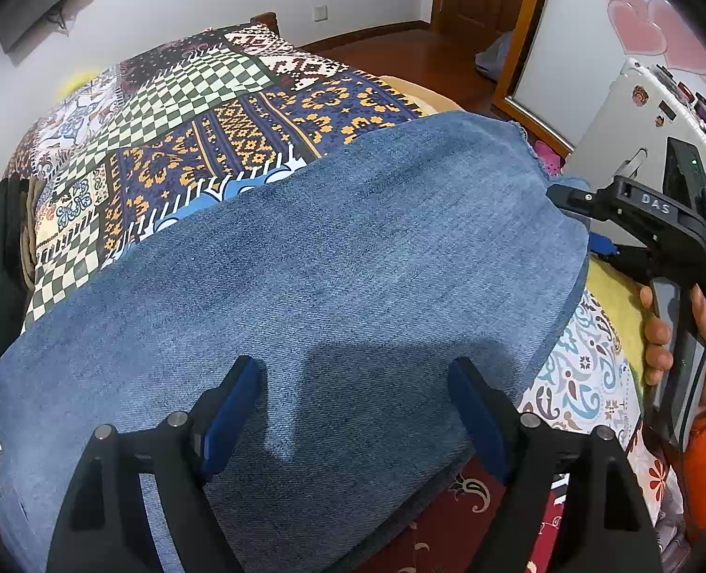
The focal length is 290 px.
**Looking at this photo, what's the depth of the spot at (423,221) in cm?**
14.8 cm

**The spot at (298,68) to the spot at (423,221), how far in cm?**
23.5 cm

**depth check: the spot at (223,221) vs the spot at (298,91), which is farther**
the spot at (298,91)

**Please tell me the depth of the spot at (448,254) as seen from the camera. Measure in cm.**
14.0 cm

